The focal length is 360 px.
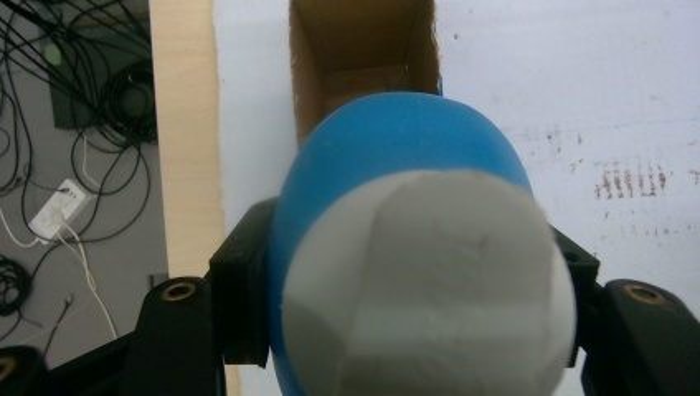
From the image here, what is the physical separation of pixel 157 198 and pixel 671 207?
1.201 meters

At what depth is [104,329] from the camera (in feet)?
3.776

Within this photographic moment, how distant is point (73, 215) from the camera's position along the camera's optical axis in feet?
3.770

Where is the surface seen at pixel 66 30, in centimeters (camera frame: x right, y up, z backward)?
(-87.0, 51.6, -109.2)

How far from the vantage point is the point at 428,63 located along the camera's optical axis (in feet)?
0.870

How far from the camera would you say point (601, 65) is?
38.4 cm

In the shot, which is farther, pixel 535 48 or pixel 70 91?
pixel 70 91

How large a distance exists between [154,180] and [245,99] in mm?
854

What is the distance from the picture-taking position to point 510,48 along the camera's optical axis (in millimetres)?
393

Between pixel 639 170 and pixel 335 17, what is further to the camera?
pixel 639 170

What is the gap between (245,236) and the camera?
0.273 ft

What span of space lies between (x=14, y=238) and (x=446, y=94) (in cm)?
145.8

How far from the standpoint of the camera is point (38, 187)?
1.159 meters

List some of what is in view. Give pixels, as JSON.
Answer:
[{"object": "white cap", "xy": [430, 286]}]

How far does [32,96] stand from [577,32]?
149.0cm

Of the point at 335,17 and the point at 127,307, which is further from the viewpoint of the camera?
the point at 127,307

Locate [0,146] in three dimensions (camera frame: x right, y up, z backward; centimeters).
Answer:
(-114.4, 17.2, -116.6)

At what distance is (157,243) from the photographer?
3.683 ft
